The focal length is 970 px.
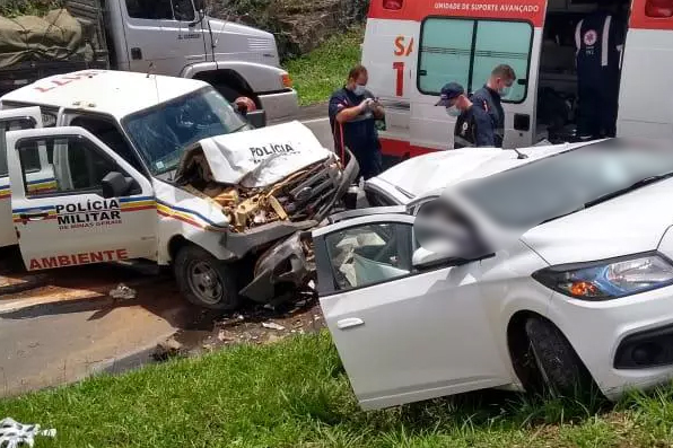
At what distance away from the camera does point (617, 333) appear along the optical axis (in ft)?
14.4

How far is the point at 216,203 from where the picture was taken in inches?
321

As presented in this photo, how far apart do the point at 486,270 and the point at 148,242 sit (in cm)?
451

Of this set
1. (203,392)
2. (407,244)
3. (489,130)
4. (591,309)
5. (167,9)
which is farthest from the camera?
(167,9)

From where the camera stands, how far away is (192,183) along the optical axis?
8.54 metres

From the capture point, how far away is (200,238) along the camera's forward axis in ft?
26.5

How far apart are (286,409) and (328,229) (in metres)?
1.21

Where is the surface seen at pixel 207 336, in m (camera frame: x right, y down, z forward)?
(-1.06, 0.93, 7.97)

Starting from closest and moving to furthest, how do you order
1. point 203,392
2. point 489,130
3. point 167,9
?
point 203,392
point 489,130
point 167,9

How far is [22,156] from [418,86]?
390 cm

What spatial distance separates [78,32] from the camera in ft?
44.7

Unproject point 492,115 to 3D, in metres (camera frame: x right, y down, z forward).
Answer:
(1.39, -0.97, 8.61)

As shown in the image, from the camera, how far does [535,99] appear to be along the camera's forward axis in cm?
887

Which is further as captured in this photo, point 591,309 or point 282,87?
point 282,87

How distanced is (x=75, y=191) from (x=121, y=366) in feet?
6.57

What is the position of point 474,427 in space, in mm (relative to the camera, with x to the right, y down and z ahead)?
(723, 1062, 5045)

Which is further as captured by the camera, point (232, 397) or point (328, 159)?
point (328, 159)

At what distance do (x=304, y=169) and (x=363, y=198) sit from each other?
1217 mm

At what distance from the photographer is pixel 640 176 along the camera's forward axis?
5.47 metres

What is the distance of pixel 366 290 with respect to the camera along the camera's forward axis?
5443 mm

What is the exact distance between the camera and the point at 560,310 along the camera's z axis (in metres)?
4.54

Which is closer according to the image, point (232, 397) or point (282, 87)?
point (232, 397)

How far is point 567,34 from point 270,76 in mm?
6399
